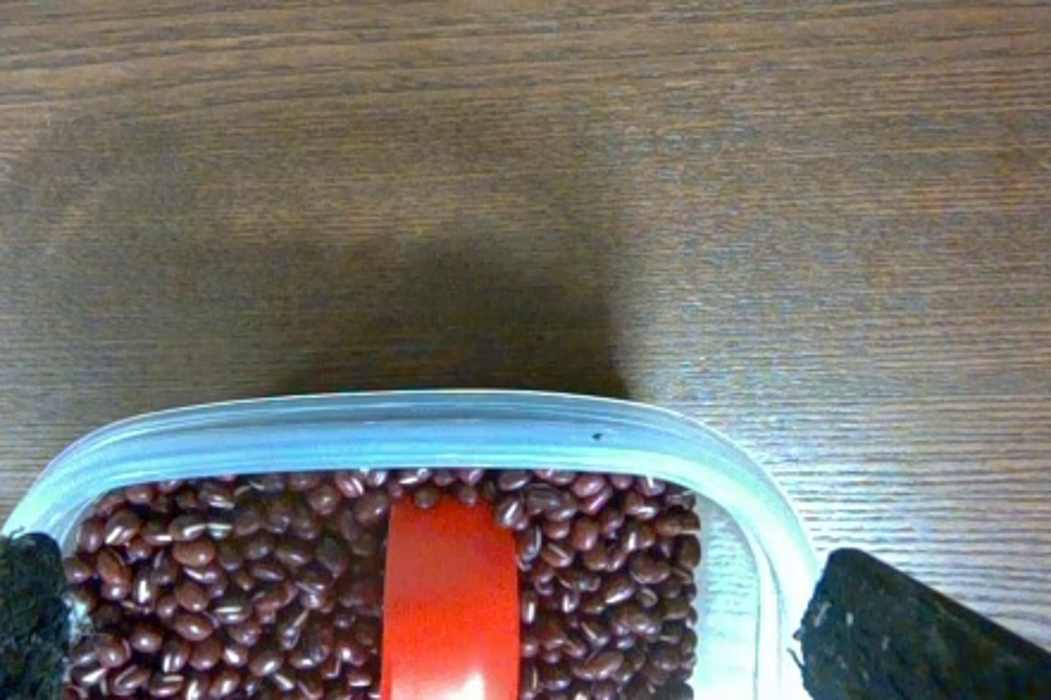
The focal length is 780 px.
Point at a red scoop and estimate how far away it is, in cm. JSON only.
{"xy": [451, 570], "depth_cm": 16.2}
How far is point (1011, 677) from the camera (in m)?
0.06
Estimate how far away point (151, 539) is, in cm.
15.7
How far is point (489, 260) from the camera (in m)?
0.21
